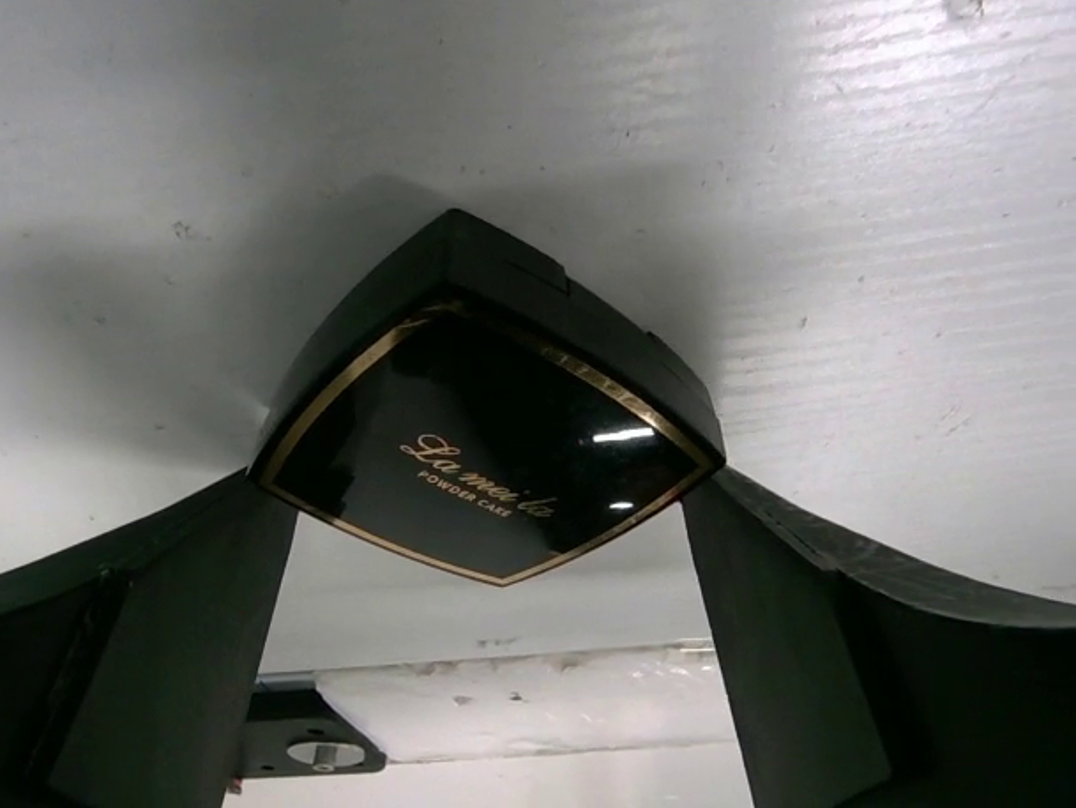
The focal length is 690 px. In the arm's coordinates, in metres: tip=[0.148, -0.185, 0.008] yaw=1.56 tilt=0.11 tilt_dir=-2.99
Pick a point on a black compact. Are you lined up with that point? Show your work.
Black compact: at (493, 464)
Where the gripper would land: (488, 468)
Gap right in the picture ≈ 0.003 m
Gap up in the picture ≈ 0.024 m
Picture right, in the arm's axes = (cos(yaw), sin(yaw)) = (cos(1.56), sin(1.56)) = (0.011, 1.000)
Picture up, in the arm's axes = (-sin(yaw), cos(yaw)) = (-1.000, 0.011)
Move = gap right · picture right + gap up · picture up = 0.003 · (0.011, 1.000) + 0.024 · (-1.000, 0.011) = (-0.024, 0.003) m
Goal = tip + move = (0.148, -0.185) + (-0.024, 0.003) = (0.124, -0.182) m
Length of the move = √((-0.024)² + 0.003²) = 0.024 m
Lined up (within 0.02 m)? 0.024 ≥ 0.02, so no
